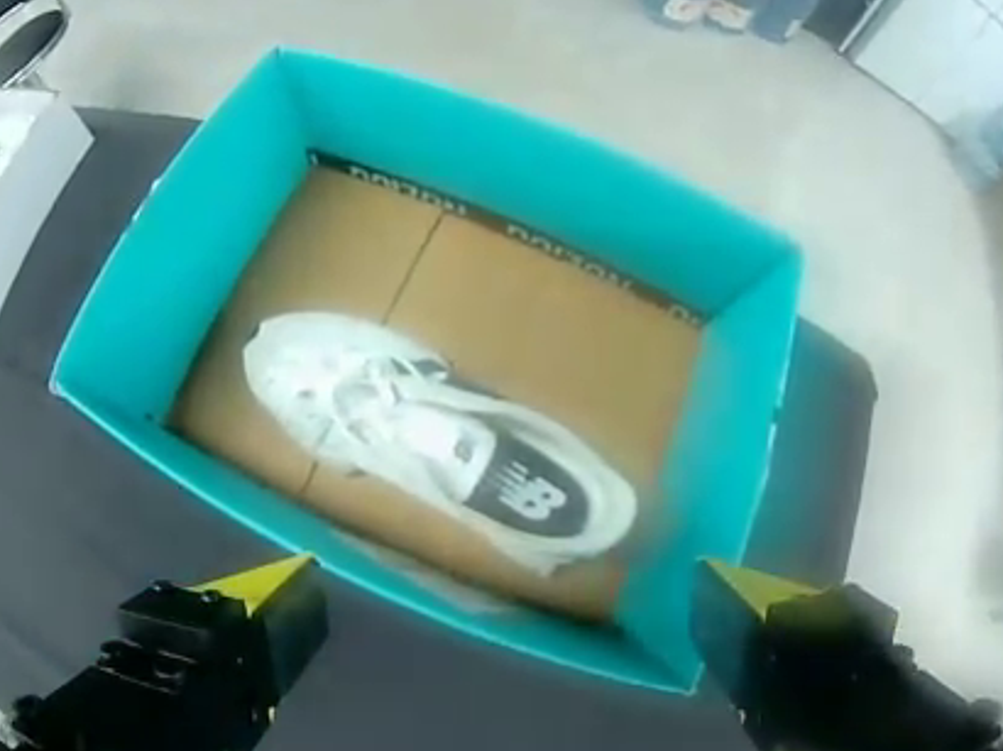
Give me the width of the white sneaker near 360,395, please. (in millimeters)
72 millimeters
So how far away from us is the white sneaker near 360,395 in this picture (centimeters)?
30.9 centimeters
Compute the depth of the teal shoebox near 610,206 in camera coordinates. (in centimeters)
34.8 centimeters
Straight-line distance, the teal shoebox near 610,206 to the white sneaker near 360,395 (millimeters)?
212 millimeters
